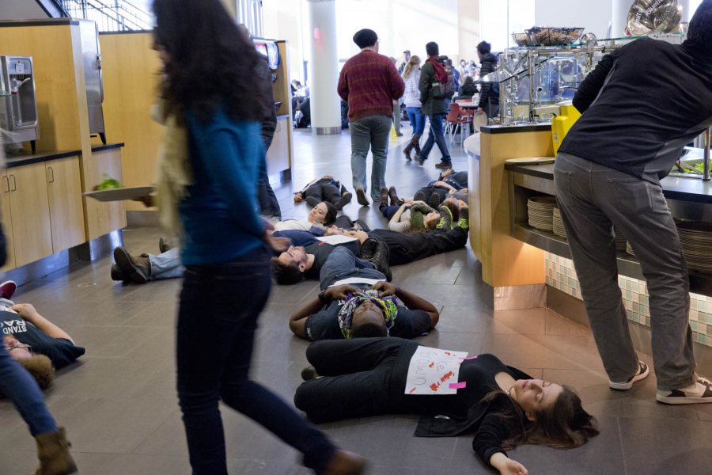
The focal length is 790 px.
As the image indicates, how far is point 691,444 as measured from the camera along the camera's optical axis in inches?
113

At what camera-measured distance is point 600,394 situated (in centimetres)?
339

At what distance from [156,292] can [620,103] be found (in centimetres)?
345

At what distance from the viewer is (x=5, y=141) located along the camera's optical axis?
18.8 ft

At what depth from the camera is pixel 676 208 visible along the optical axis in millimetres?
3324

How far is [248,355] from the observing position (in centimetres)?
224

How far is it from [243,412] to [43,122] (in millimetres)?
4890

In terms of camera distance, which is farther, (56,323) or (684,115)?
(56,323)

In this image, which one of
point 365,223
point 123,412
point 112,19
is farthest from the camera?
point 112,19

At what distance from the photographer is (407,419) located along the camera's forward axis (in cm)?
319

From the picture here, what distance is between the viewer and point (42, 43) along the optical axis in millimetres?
6309

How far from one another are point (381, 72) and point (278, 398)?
6.38 metres

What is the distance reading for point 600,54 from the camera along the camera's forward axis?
469 centimetres

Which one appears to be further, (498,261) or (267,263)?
(498,261)

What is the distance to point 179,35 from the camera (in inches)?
76.3

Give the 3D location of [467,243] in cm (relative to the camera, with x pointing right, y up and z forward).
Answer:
(96, -5, 682)

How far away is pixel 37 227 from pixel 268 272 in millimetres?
4238

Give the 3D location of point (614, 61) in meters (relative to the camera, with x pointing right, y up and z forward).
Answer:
(1.03, 0.70, 3.16)

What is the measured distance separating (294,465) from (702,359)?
74.4 inches

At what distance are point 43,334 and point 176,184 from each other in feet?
7.62

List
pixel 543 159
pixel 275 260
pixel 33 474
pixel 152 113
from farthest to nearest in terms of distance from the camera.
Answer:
pixel 275 260 → pixel 543 159 → pixel 33 474 → pixel 152 113

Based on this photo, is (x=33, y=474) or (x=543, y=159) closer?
(x=33, y=474)

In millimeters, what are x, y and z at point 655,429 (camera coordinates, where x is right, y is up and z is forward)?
(1139, -730, 3023)
